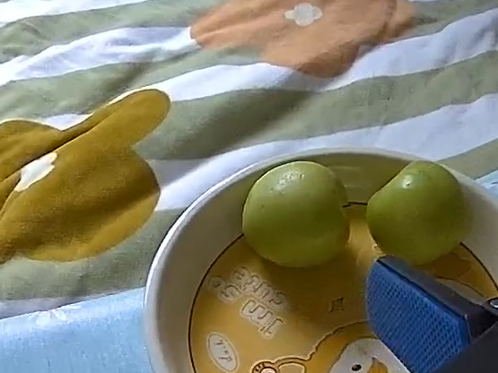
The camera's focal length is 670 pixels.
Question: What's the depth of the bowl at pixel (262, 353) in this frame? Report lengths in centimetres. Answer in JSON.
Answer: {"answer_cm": 30.0}

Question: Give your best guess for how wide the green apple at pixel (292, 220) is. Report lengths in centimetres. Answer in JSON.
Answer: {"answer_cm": 5.0}

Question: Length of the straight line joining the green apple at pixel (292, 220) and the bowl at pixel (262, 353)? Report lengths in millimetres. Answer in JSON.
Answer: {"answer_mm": 66}

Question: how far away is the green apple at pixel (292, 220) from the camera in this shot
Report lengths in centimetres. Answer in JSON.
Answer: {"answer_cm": 31.3}

